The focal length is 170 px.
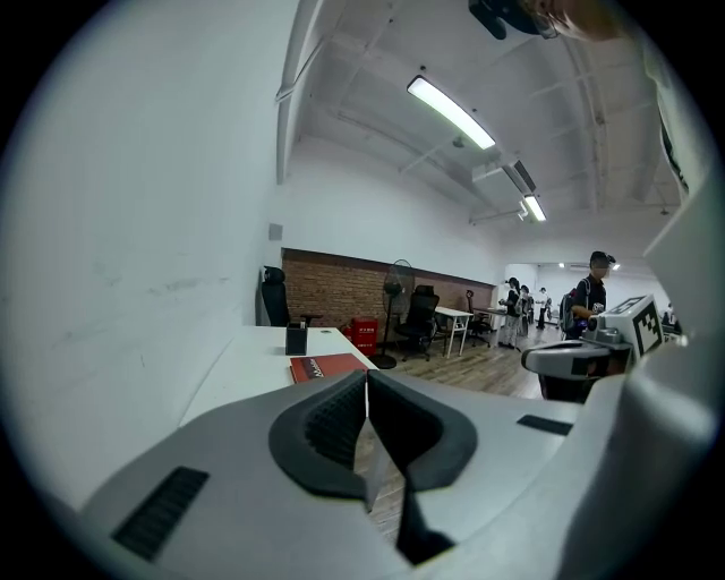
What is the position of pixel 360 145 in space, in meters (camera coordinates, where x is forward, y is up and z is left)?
(2.063, 2.083, 0.030)

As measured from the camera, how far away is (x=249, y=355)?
1.884ft

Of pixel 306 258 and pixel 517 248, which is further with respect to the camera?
pixel 517 248

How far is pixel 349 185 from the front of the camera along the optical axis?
2170 millimetres

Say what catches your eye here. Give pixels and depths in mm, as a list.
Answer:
- small dark cup (297,338): 640 mm

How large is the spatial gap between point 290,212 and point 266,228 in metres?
0.488

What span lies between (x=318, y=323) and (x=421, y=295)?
5.359 ft

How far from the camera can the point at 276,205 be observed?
166.3 centimetres

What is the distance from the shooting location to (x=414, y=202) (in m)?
2.663

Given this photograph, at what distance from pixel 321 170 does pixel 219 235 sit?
81.46 inches

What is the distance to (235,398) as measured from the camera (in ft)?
1.093

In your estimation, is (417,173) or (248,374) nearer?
(248,374)

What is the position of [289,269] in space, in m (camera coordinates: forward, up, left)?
(2.061, 0.248, 0.930)

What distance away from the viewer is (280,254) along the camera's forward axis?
6.070 feet

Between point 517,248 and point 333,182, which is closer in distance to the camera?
point 333,182

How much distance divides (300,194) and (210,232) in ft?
6.078

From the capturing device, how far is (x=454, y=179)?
2.485 meters

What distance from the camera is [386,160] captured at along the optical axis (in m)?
2.339
